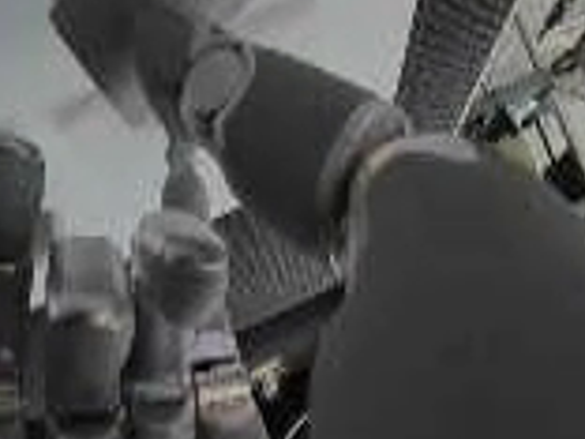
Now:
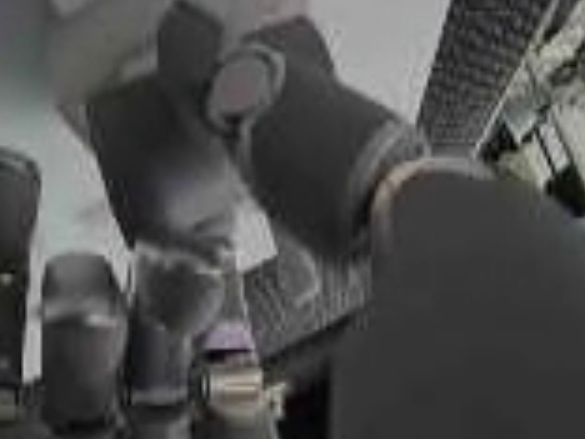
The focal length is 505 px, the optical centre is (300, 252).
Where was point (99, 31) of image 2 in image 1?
out of view
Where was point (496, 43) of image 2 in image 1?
out of view
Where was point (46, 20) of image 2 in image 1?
out of view
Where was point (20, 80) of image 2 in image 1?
out of view
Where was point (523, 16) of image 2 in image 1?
out of view
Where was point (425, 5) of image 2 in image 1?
out of view
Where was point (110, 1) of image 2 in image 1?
out of view
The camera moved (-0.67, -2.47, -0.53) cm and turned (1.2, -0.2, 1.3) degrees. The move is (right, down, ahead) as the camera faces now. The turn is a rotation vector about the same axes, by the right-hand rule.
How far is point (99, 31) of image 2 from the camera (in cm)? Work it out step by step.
In image 1: out of view, so can't triangulate
Estimated depth ≈ 12.0 cm
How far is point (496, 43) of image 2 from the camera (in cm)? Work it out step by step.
In image 1: out of view, so can't triangulate
Estimated depth ≈ 24.2 cm
